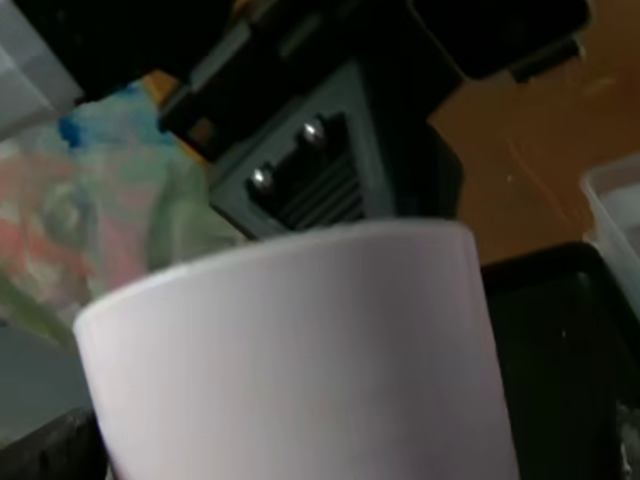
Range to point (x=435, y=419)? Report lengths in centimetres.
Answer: Looks like 7.8cm.
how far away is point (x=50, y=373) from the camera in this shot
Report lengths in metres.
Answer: I'd estimate 0.363m.
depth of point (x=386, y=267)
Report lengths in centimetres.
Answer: 7.7cm.
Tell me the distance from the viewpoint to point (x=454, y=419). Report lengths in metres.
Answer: Somewhere near 0.080m.
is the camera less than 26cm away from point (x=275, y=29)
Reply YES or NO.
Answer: YES
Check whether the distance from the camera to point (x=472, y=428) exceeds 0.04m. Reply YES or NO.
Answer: YES
